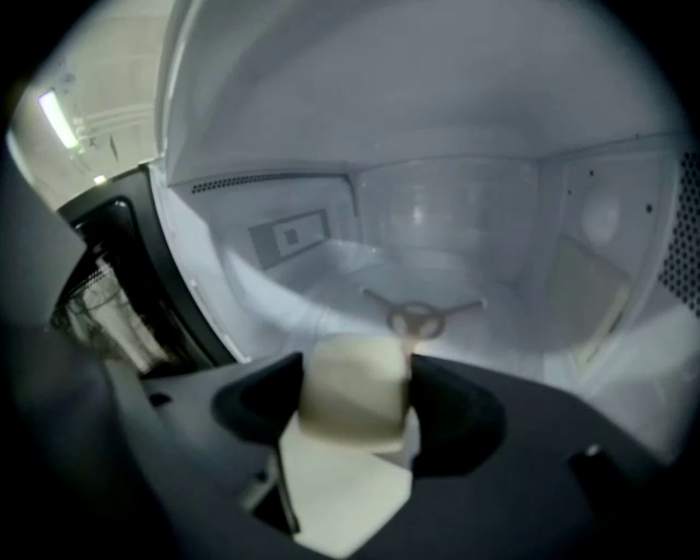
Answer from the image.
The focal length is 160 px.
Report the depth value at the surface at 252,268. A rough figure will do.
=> 0.17 metres
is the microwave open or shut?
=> it's open
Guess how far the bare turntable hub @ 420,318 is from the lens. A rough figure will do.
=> 0.17 metres
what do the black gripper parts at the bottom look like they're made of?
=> they look like they're made of plastic or rubber.
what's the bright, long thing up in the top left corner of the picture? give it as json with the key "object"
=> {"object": "ceiling light"}
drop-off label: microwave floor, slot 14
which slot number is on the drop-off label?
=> the drop-off label says slot 14.
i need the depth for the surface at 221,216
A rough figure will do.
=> 0.12 metres
